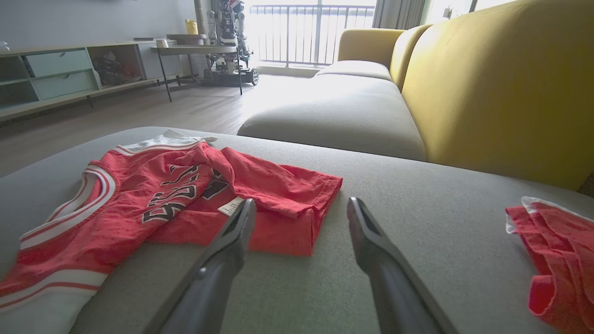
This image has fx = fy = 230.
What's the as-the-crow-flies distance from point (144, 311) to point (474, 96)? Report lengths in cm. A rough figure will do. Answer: 67 cm
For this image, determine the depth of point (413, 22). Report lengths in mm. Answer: 2962 mm
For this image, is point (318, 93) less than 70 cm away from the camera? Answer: no
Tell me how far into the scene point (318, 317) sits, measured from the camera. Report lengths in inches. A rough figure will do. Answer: 7 in
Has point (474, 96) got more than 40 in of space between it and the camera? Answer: no
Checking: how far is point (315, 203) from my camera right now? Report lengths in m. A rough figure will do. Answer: 0.28 m
